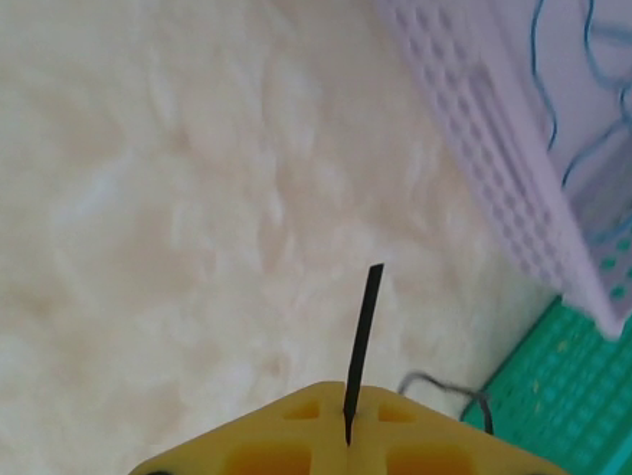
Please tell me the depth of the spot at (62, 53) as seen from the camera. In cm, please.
Approx. 20 centimeters
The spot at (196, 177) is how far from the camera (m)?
Approx. 0.24 meters
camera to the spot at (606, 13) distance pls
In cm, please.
Approx. 33 centimeters
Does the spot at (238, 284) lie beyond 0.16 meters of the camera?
Yes
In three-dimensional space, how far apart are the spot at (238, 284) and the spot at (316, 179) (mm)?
Approx. 60 millimeters
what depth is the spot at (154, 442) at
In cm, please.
Approx. 27 centimeters
